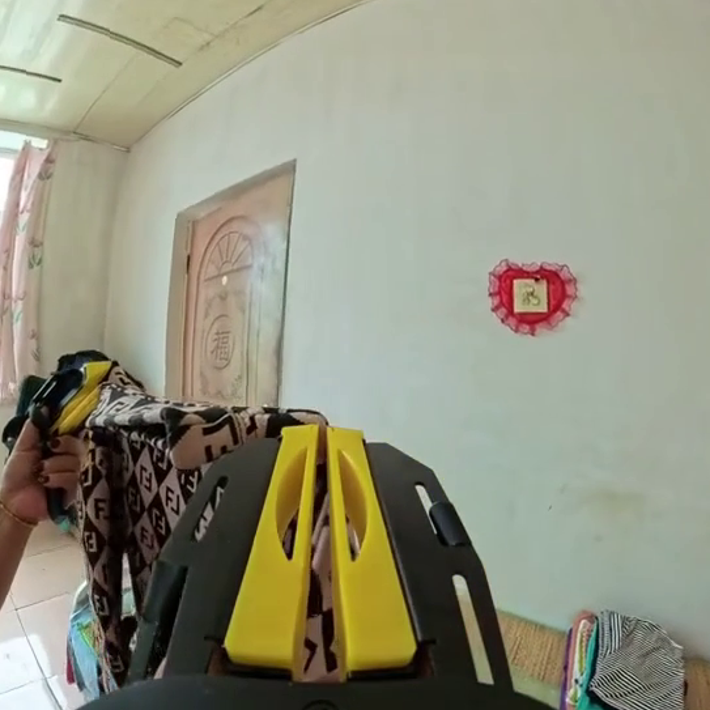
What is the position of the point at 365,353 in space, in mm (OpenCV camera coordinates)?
(42, -6, 1506)

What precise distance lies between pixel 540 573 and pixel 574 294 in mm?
930

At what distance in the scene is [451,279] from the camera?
132.7 cm

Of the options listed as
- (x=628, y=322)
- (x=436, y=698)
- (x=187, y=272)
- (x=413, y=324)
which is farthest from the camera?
(x=187, y=272)

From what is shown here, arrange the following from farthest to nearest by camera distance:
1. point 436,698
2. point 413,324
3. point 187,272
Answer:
point 187,272
point 413,324
point 436,698

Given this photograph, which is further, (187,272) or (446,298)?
(187,272)

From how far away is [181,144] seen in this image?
249.7 cm

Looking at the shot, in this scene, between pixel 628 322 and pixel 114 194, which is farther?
pixel 114 194

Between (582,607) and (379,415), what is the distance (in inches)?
40.97

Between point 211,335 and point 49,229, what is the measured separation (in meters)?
2.136

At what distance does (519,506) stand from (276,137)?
2.098 meters

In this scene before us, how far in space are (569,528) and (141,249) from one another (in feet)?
10.810

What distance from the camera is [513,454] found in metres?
1.155

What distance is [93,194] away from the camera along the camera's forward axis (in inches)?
114.73

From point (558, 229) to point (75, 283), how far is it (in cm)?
361.6

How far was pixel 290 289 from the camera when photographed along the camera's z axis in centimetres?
176.0

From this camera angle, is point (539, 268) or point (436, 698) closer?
point (436, 698)

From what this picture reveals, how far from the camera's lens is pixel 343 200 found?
161.4cm

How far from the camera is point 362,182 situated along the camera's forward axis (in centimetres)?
156.0

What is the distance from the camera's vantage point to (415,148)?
1.429 meters

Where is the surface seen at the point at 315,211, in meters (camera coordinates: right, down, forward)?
(-0.172, -0.675, 1.698)

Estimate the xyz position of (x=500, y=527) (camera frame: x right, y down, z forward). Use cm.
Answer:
(51.9, 57.5, 114.4)

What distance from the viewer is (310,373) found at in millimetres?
1668
